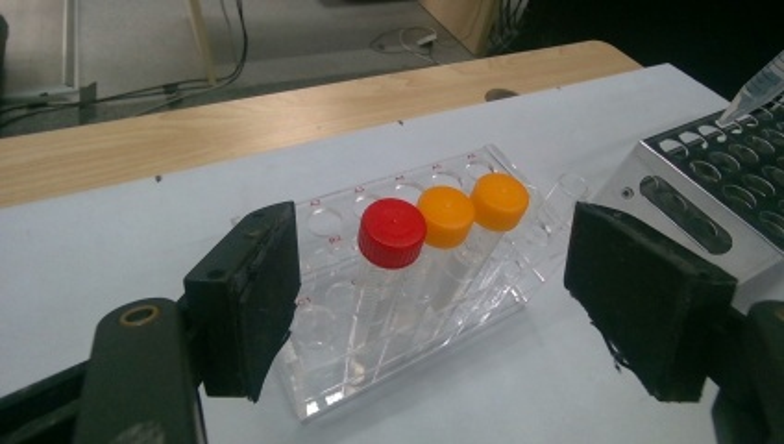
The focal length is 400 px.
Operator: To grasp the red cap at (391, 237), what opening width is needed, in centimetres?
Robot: I'd say 1.9 cm.
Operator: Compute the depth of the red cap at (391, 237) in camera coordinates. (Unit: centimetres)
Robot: 12.1 cm from the camera.
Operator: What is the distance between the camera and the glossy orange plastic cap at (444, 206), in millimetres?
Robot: That's 138 mm.
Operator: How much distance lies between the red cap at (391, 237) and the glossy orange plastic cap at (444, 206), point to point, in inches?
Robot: roughly 1.1 in
